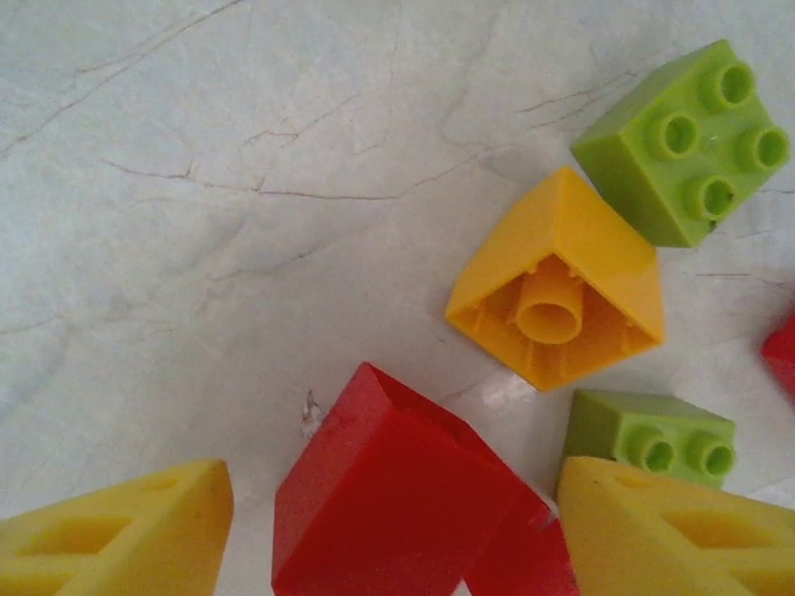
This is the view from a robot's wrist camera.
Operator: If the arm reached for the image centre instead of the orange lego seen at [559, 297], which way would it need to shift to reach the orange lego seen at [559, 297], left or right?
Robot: right
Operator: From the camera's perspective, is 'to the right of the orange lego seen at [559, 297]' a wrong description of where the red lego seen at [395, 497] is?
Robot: yes
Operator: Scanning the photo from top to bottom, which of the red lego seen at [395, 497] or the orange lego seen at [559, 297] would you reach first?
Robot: the orange lego
